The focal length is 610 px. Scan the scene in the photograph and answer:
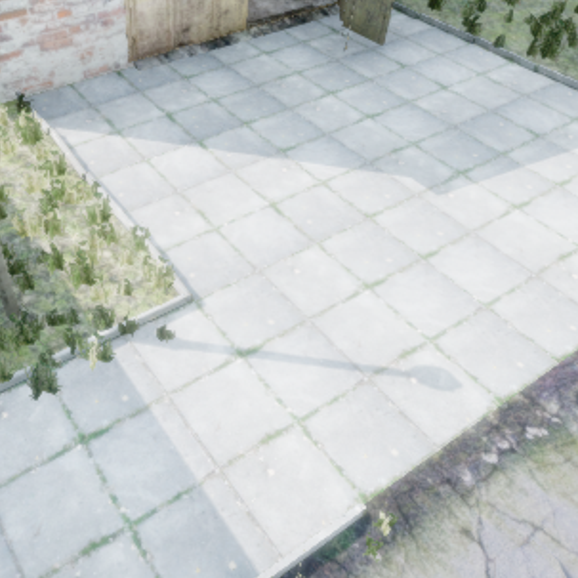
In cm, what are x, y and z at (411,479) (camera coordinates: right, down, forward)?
(111, 182, 643)

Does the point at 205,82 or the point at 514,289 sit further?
the point at 205,82

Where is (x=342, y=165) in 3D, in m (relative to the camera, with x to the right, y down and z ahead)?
(0.78, -2.03, 9.97)

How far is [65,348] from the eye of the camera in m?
6.87

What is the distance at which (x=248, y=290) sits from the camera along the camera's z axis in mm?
7847

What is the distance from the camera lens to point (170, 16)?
37.7 ft

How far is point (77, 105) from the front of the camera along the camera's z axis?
10.4 metres

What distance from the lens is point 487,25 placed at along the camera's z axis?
14.3 m

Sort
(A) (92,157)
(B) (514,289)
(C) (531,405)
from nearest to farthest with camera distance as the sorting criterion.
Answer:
(C) (531,405), (B) (514,289), (A) (92,157)

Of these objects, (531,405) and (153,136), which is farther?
(153,136)

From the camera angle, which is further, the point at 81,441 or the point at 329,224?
the point at 329,224

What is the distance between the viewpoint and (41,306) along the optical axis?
23.7 ft

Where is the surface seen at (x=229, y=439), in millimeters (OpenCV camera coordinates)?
(-660, 1520, 6412)

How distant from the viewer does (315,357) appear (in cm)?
727

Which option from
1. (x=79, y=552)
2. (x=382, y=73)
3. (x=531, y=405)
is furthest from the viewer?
(x=382, y=73)

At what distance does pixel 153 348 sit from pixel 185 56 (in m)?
7.49

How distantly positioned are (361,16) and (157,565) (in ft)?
37.1

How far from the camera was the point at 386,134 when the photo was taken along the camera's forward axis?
10.7 m

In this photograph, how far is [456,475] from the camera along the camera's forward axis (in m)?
6.54

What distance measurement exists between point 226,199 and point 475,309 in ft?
12.1

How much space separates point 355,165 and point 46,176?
492cm

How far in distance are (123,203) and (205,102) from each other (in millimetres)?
3229

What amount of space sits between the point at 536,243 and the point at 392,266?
84.9 inches
